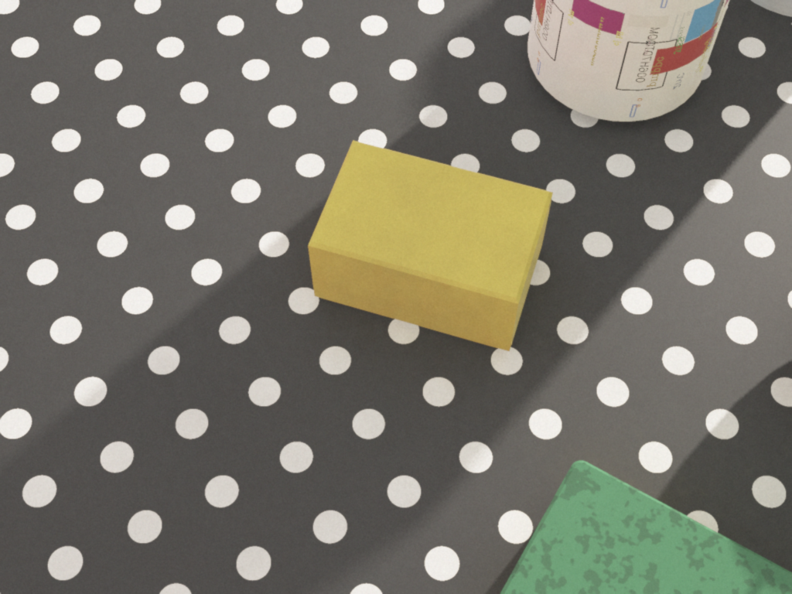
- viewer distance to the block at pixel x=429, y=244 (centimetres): 34.5
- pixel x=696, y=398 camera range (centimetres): 35.6
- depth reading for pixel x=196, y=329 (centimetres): 36.8
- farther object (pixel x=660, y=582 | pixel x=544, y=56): pixel x=544, y=56
